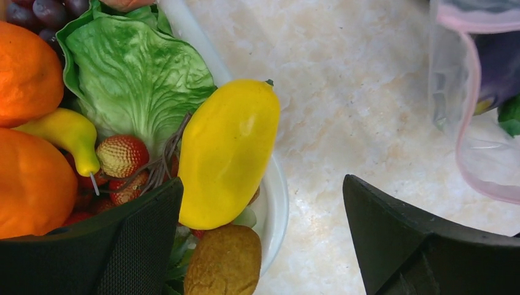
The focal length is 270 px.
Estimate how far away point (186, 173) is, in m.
0.176
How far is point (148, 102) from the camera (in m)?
0.219
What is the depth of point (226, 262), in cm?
18.3
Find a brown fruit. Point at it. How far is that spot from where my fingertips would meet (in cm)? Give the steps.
Where the fingertips would meet: at (264, 182), depth ≈ 14.9 cm
Brown fruit: at (222, 273), depth ≈ 18.0 cm
Forward = object depth - fingertip depth = 18.0 - 14.9 = 3.1 cm
Right of the fingertips ≈ -2.8 cm
Down from the fingertips ≈ 6.7 cm
Total distance = √(forward² + right² + down²) = √(3.1² + (-2.8)² + 6.7²) = 7.9 cm
